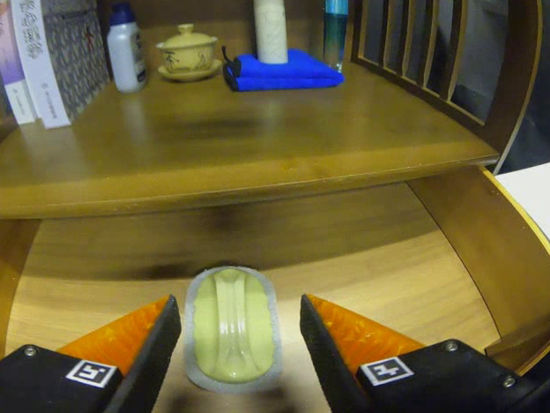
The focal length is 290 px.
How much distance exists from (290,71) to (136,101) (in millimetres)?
188

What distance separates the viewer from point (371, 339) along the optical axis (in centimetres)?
10.1

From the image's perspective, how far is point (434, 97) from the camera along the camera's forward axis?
297 mm

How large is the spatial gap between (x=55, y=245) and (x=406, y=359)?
0.34m

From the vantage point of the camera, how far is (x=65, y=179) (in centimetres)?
17.2

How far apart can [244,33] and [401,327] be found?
49.8 cm

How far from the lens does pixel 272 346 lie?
180 mm

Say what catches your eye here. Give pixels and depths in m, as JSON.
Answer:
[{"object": "green scrubber", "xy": [232, 331], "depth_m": 0.176}]

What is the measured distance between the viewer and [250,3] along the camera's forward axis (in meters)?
0.34

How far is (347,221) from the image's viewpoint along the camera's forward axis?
0.32 m

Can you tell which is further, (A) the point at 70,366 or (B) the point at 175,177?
(B) the point at 175,177

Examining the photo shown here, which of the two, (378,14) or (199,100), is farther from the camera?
(378,14)

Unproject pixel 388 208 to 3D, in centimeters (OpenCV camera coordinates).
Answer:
(13.8, 0.6, 33.2)

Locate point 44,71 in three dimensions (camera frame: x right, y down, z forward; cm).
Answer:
(-21.9, -14.5, 18.1)

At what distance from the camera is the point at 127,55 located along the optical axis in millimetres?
260

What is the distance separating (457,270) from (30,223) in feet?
1.59

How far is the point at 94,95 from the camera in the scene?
0.963ft

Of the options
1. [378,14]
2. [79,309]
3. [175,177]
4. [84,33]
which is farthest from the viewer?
[378,14]
